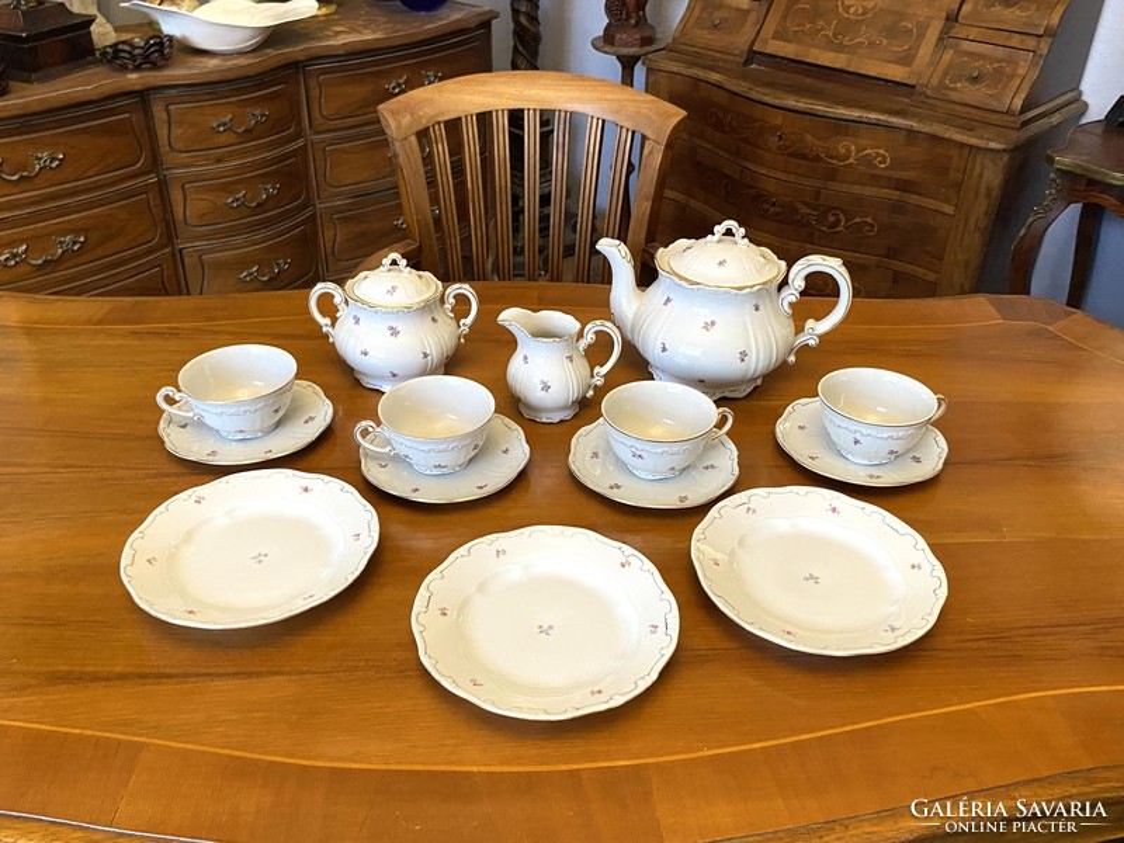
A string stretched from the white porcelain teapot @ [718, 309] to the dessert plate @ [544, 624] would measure 0.38 meters.
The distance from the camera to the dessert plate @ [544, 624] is 1.09 meters.
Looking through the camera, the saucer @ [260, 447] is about 1.26 meters away.
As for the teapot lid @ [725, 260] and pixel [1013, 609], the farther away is the teapot lid @ [725, 260].
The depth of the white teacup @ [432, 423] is 1.26 meters.
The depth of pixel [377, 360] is 1.32 meters.
